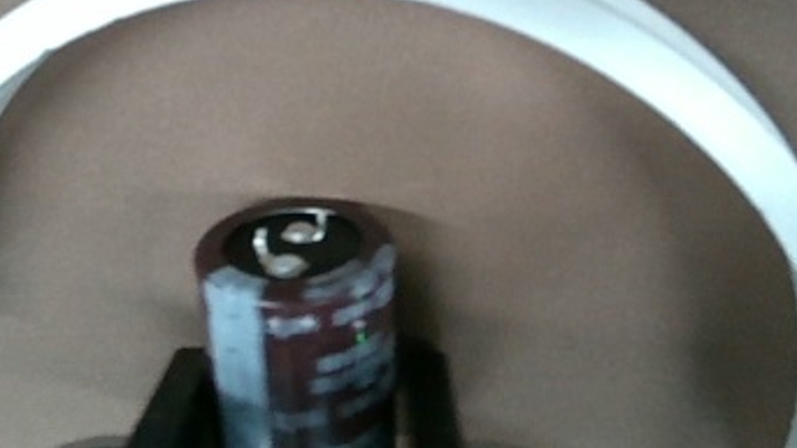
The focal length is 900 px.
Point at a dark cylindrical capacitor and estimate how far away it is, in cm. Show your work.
Location: (303, 342)
Opposite edges: (212, 371), (396, 371)
Size in the image = 396 - 212 = 184 px
Physical size ≈ 2.8 cm
Depth = focal length × physical size / size in the image = 900 × 2.8 / 184 = 13.7 cm
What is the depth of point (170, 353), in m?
0.17
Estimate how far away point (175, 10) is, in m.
0.14
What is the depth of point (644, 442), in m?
0.15
